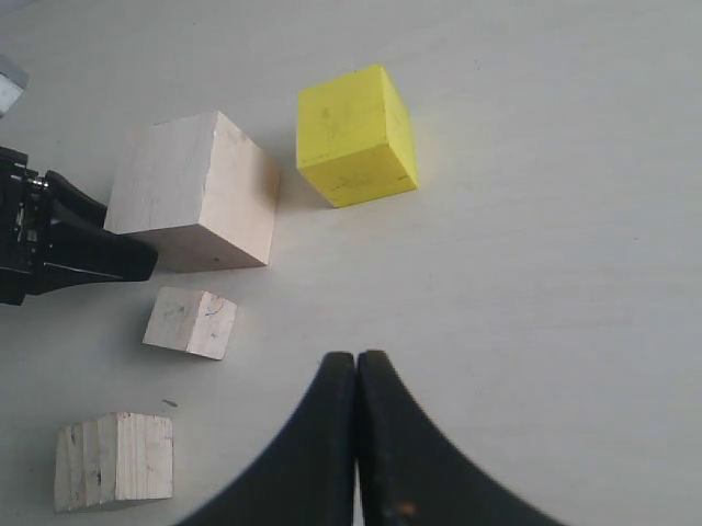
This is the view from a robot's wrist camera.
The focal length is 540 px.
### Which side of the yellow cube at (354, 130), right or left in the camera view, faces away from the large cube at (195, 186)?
Right

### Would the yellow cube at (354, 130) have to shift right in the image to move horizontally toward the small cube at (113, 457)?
No

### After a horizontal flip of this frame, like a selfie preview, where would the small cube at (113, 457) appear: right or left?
Right

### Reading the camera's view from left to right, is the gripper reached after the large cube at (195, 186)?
Yes

